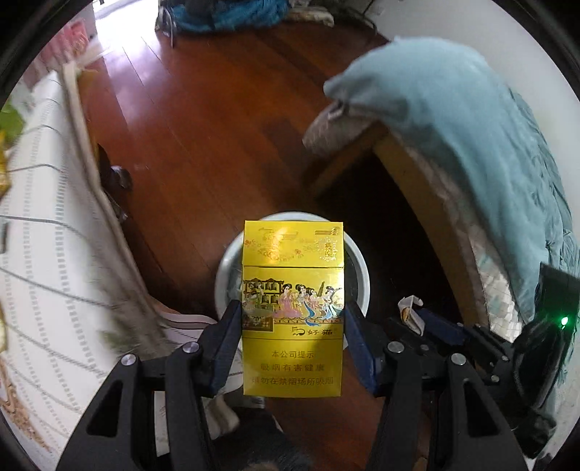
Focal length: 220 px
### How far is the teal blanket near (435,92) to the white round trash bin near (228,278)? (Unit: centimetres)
36.3 cm

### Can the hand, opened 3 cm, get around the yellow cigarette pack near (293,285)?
Nope

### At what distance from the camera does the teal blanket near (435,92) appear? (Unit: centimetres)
16.5 cm

